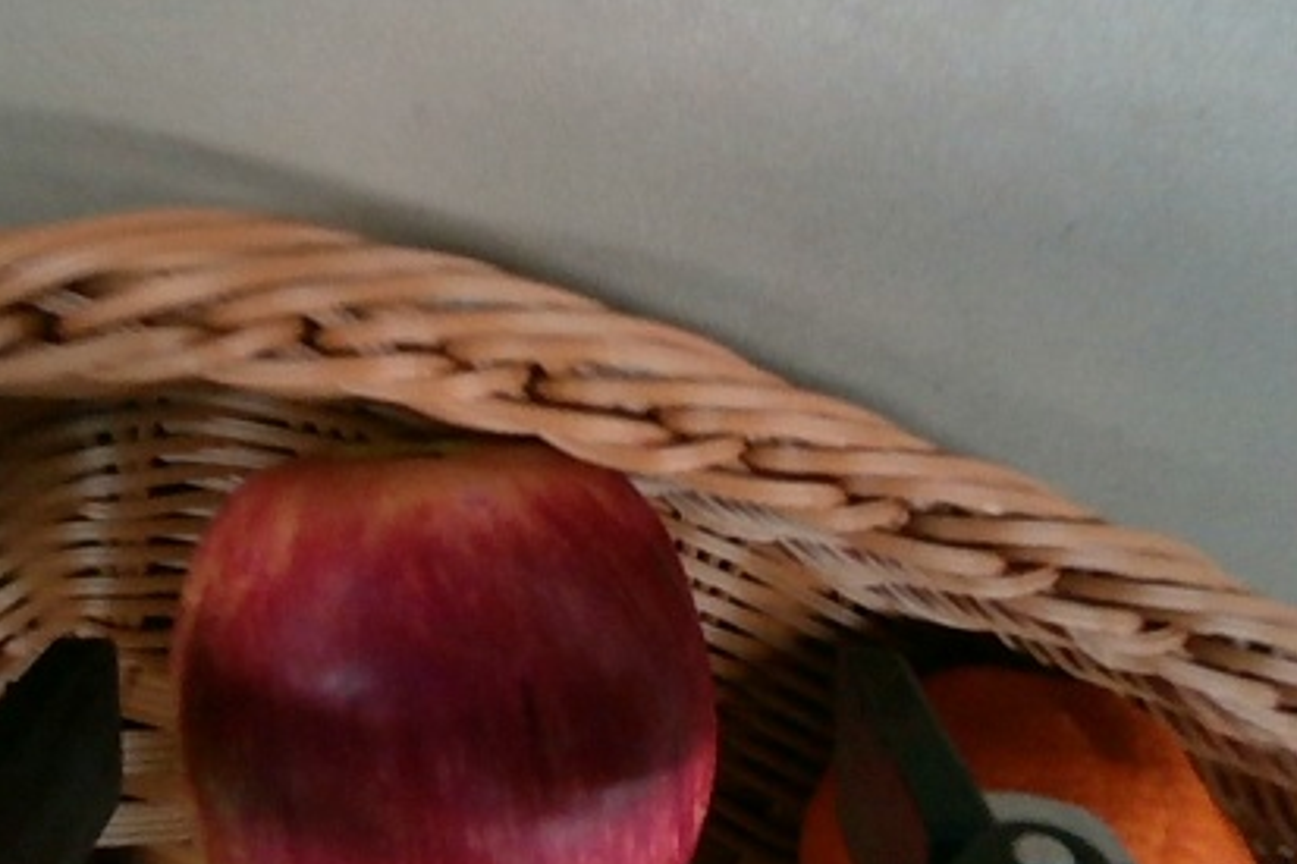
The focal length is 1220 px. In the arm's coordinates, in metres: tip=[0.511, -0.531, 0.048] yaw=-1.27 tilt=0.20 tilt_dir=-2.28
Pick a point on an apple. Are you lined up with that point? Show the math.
Apple: pixel (444, 683)
Spot straight below the gripper: (479, 718)
Gap right in the image ~ -0.005 m
Gap up in the image ~ 0.022 m
Image right, in the arm's axes = (cos(yaw), sin(yaw)) = (cos(-1.27), sin(-1.27)) = (0.296, -0.955)
Image up, in the arm's axes = (-sin(yaw), cos(yaw)) = (0.955, 0.296)
Move = gap right * image right + gap up * image up = -0.005 * (0.296, -0.955) + 0.022 * (0.955, 0.296) = (0.020, 0.011) m
Target = tip + move = (0.511, -0.531) + (0.020, 0.011) = (0.531, -0.520) m
Length of the move = sqrt(0.020**2 + 0.011**2) = 0.023 m
Lined up (within 0.02 m)? 0.023 >= 0.02, so no
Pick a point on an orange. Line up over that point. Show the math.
Orange: pixel (1031, 733)
Spot straight below the gripper: (479, 718)
Gap right in the image ~ 0.084 m
Gap up in the image ~ -0.017 m
Image right, in the arm's axes = (cos(yaw), sin(yaw)) = (cos(-1.27), sin(-1.27)) = (0.296, -0.955)
Image up, in the arm's axes = (-sin(yaw), cos(yaw)) = (0.955, 0.296)
Move = gap right * image right + gap up * image up = 0.084 * (0.296, -0.955) + (-0.017) * (0.955, 0.296) = (0.009, -0.085) m
Target = tip + move = (0.511, -0.531) + (0.009, -0.085) = (0.520, -0.616) m
Length of the move = sqrt(0.009**2 + (-0.085)**2) = 0.085 m
Already lined up (within 0.02 m)? 0.085 >= 0.02, so no
